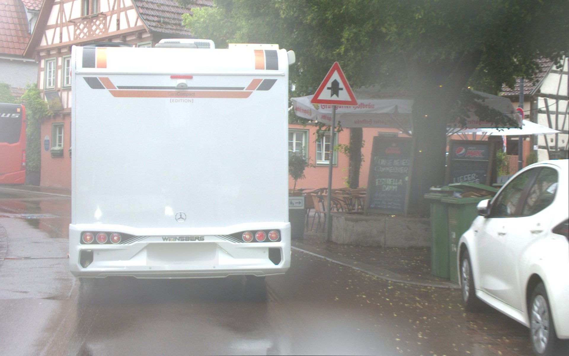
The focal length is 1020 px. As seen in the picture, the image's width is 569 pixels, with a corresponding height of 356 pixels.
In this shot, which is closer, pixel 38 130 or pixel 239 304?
pixel 239 304

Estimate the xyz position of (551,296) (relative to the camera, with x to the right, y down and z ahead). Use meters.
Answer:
(1.88, 0.85, 7.10)

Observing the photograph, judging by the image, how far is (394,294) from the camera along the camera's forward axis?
11191 millimetres

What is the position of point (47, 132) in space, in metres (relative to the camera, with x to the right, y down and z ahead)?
(-9.45, -1.69, 40.83)

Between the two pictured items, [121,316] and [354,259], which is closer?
[121,316]

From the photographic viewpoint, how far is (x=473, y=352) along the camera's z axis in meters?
8.18

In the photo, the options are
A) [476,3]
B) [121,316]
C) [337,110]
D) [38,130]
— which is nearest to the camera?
[121,316]

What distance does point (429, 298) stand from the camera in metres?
10.8

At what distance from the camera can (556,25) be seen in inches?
585

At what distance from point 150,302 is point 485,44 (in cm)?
743

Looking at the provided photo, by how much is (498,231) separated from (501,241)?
0.55ft

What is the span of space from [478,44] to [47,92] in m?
27.7

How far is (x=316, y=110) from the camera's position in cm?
2015

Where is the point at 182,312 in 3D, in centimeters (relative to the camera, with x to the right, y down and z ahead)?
(-97, 134, 991)

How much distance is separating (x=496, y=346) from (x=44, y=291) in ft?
17.5

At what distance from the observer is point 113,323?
9.78m

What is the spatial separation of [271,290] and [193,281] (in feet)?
5.00

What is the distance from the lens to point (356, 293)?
11092 mm

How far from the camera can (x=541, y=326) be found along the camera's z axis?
24.1 ft

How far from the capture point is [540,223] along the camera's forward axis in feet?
25.5

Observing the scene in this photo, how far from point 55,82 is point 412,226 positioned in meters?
26.3

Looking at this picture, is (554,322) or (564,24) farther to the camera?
(564,24)

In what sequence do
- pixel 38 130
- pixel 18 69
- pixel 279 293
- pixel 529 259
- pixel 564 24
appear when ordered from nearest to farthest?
pixel 529 259 < pixel 279 293 < pixel 564 24 < pixel 38 130 < pixel 18 69
